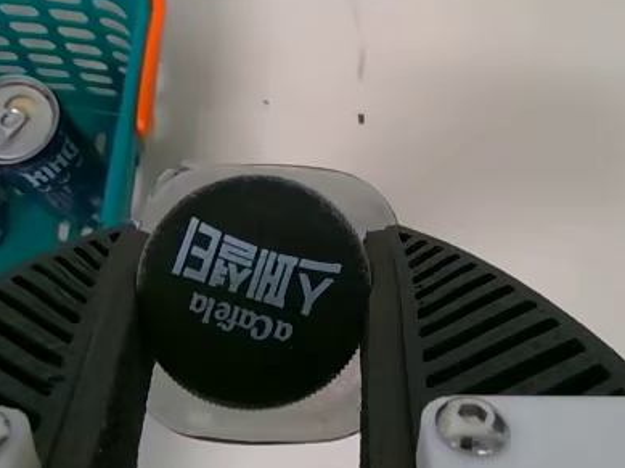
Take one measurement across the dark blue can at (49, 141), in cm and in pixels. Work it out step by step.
Actual span ~ 5.0 cm
Edges: (10, 181), (71, 120)
Span in the image = sqrt((71 - 10)**2 + (181 - 120)**2) = 86 px
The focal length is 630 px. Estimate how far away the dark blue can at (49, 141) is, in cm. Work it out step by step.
Distance = focal length * actual span / span in the image = 630 * 5.0 / 86 = 36.6 cm
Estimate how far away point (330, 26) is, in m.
0.400
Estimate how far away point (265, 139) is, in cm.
37.4
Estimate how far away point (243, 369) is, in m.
0.103
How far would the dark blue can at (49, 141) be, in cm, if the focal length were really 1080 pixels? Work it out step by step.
Distance = focal length * actual span / span in the image = 1080 * 5.0 / 86 = 62.8 cm
